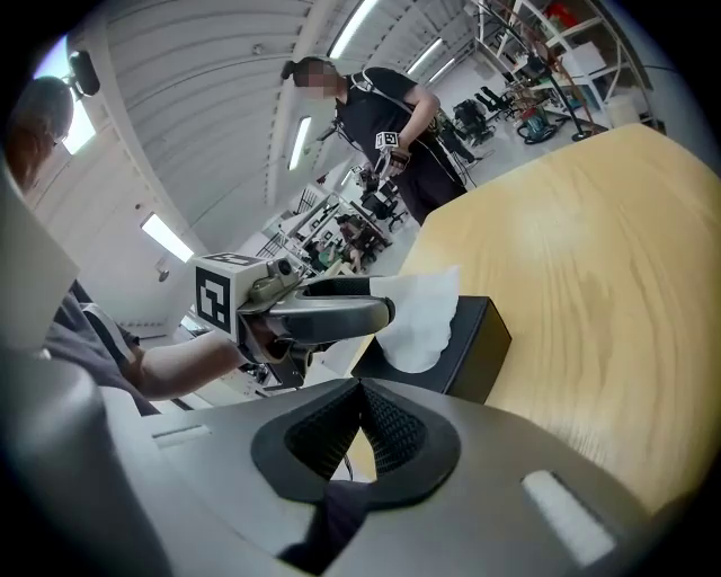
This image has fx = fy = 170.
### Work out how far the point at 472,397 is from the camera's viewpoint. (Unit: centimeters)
11.1 centimeters

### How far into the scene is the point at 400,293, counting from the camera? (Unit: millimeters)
153 millimeters

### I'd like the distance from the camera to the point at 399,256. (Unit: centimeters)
280.0 centimeters

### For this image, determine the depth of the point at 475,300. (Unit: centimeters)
11.6 centimeters

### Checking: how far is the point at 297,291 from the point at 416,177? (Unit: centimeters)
89.7 centimeters

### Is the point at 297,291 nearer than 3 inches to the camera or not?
no

